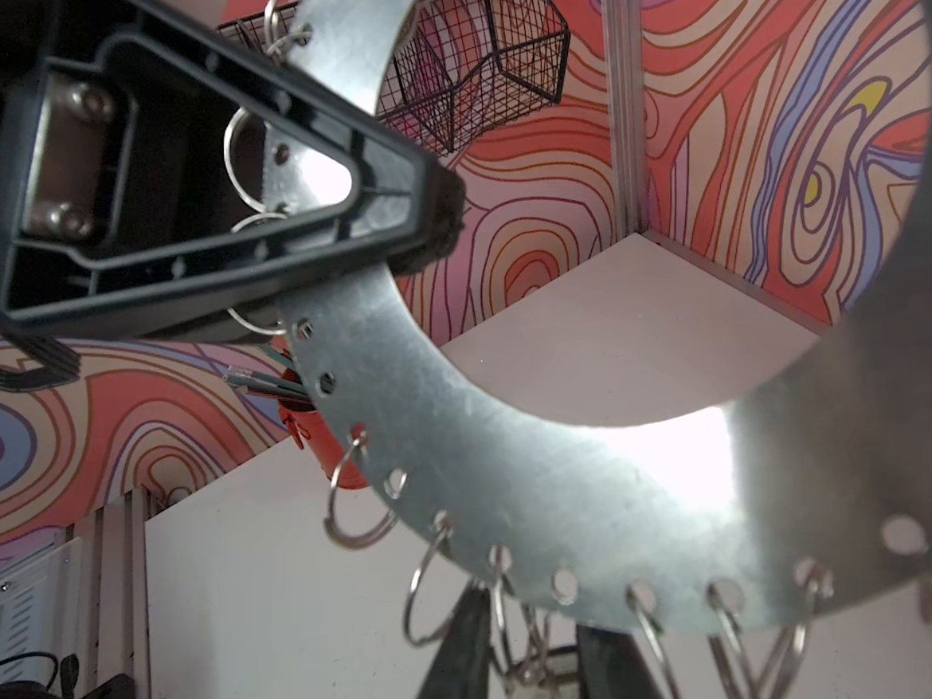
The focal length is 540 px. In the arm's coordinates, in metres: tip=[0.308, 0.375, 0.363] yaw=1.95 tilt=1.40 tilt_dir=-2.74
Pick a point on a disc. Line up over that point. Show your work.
Disc: at (537, 473)
Going straight down, the gripper lands at: (533, 618)
Error right in the picture: about 0.003 m
Error up in the picture: about 0.008 m
Picture right, in the arm's axes = (cos(yaw), sin(yaw)) = (cos(1.95), sin(1.95)) = (-0.370, 0.929)
Picture up, in the arm's axes = (-sin(yaw), cos(yaw)) = (-0.929, -0.370)
Move = error right * picture right + error up * picture up = 0.003 * (-0.370, 0.929) + 0.008 * (-0.929, -0.370) = (-0.009, 0.000) m
Target = tip + move = (0.308, 0.375) + (-0.009, 0.000) = (0.299, 0.375) m
Length of the move = sqrt((-0.009)^2 + 0.000^2) = 0.009 m
Already lined up (within 0.02 m)? 0.009 < 0.02, so yes
